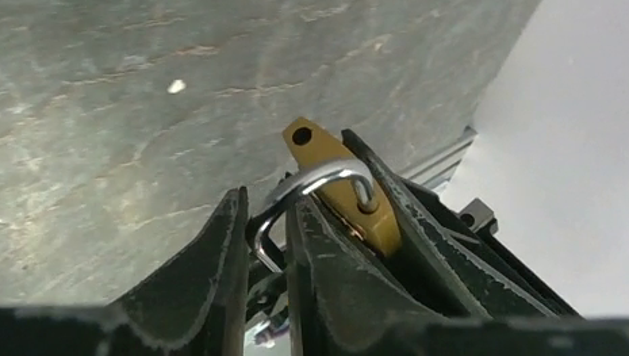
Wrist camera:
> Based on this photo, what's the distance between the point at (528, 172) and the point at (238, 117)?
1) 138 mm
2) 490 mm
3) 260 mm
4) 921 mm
2
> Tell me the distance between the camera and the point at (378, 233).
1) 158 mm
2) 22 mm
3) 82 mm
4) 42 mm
1
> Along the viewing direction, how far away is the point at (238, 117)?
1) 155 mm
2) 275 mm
2
